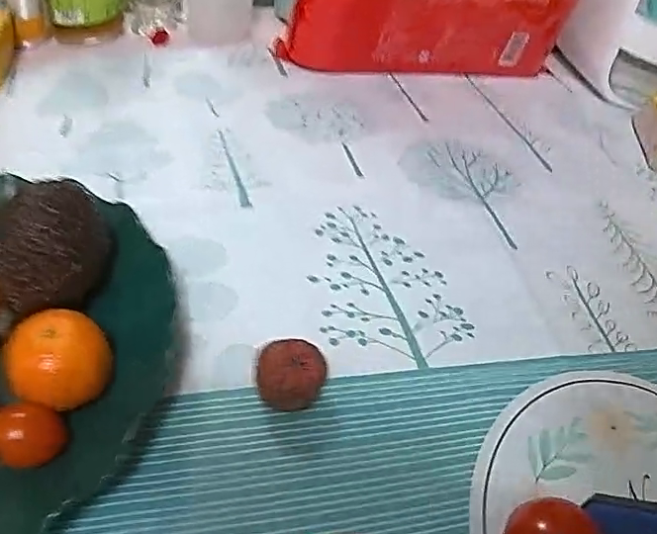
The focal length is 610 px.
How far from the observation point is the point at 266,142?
42.5 cm

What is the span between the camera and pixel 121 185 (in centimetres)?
37.1

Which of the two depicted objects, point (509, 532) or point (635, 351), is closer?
point (509, 532)

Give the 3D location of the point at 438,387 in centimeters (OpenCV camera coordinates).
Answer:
(5.4, 5.8, 29.1)

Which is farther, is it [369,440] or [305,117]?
[305,117]

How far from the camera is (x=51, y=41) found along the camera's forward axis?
1.767 ft

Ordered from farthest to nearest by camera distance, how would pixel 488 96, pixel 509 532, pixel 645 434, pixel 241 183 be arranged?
1. pixel 488 96
2. pixel 241 183
3. pixel 645 434
4. pixel 509 532

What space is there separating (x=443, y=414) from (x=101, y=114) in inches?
13.15

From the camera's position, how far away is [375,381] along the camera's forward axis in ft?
0.94

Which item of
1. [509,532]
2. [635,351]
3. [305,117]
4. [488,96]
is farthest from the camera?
[488,96]

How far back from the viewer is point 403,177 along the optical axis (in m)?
0.42

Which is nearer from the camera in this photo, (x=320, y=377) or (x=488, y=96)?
(x=320, y=377)

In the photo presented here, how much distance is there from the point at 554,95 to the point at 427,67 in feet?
0.47

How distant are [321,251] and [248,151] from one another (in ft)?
0.36

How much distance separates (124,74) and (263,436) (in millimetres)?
367

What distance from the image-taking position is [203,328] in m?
0.29

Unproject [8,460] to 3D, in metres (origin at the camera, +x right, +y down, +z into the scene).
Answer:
(-0.128, 0.069, 0.208)

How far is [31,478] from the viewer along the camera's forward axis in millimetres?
214

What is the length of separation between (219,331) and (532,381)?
0.16m

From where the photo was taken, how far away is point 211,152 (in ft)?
1.34

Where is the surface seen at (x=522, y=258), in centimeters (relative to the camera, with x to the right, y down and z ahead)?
(12.3, -0.9, 37.7)

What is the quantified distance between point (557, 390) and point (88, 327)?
233 millimetres

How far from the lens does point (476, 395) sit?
29.1cm
